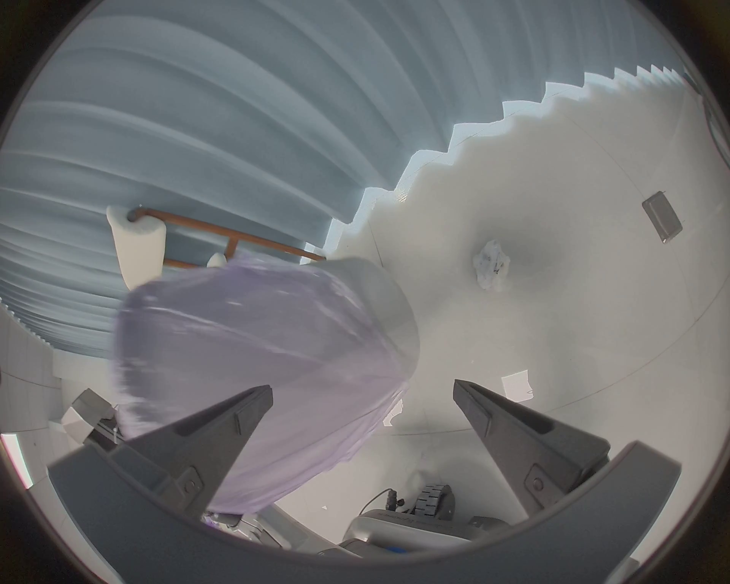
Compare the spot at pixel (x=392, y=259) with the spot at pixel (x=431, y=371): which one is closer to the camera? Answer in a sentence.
The spot at pixel (x=431, y=371) is in front.
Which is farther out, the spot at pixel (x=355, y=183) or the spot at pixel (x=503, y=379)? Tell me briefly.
Probably the spot at pixel (x=355, y=183).
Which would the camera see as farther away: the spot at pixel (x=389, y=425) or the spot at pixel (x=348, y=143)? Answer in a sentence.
The spot at pixel (x=389, y=425) is the more distant one.
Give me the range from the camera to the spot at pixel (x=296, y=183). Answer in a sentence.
The depth is 51.8 cm.
